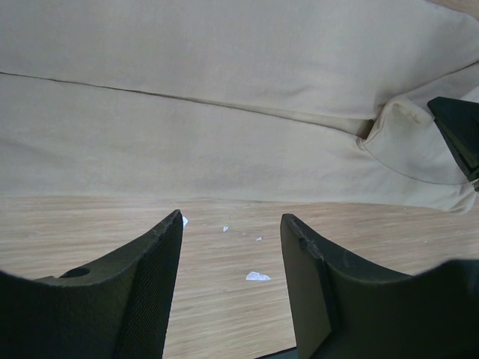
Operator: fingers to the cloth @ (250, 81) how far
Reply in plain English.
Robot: From the fingertips, the distance to the cloth @ (250, 81) comes to 15.4 cm.
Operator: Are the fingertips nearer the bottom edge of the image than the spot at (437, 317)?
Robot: No.
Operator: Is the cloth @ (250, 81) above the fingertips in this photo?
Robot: Yes.
